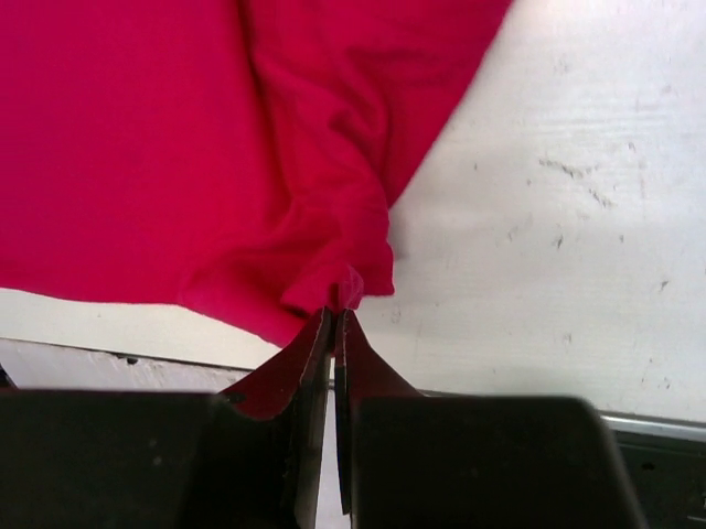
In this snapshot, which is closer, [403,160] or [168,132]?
[403,160]

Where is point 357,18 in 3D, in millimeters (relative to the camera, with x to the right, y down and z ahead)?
(2, -101, 171)

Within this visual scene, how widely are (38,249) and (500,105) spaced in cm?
31.2

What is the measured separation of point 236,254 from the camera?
24.6cm

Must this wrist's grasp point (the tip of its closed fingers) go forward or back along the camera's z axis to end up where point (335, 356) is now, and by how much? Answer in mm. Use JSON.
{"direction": "back", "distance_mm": 50}

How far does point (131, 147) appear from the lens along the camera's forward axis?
0.24 meters

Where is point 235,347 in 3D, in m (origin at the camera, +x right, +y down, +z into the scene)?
(-0.084, 0.054, 0.306)

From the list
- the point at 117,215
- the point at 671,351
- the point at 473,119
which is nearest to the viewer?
the point at 473,119

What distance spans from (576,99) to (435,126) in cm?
5.7

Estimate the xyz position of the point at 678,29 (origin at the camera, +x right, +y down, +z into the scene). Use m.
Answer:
(0.116, -0.087, 0.153)

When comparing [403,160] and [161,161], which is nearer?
[403,160]

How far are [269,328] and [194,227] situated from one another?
0.07 metres

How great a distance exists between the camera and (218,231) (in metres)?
0.25

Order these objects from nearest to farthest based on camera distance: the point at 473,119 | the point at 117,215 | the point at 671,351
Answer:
the point at 473,119
the point at 671,351
the point at 117,215

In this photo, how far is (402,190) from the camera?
21.0cm

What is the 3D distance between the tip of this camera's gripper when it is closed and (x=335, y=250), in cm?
6.9

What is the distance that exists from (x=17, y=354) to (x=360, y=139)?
1.310ft

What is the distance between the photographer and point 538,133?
0.600 ft

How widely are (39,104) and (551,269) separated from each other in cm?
29.2

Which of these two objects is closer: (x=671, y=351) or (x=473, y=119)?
(x=473, y=119)

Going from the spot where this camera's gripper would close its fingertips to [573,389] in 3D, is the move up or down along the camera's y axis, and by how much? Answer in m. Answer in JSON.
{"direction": "down", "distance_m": 0.050}

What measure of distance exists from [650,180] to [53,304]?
40.8cm

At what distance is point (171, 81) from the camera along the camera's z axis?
210mm

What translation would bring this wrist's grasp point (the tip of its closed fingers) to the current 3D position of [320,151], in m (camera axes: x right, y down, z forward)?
(-0.009, -0.072, 0.051)

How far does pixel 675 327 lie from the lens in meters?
0.21

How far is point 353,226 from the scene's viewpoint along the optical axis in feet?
0.67

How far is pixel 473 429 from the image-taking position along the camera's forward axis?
1.24 inches
